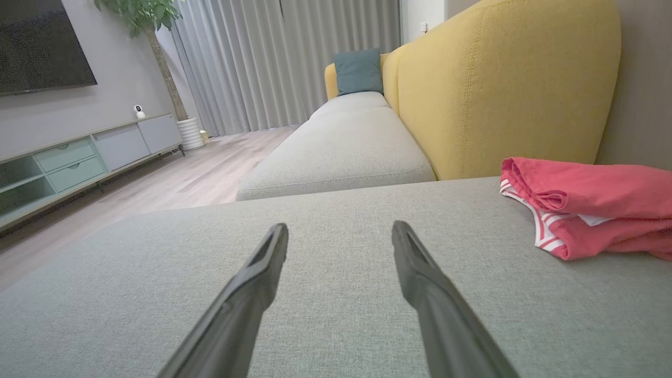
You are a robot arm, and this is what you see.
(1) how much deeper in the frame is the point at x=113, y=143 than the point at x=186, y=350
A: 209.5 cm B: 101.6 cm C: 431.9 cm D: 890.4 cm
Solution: A
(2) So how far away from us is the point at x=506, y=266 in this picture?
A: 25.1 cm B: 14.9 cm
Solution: A
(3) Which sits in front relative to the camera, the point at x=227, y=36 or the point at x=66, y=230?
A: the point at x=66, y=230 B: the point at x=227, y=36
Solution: A
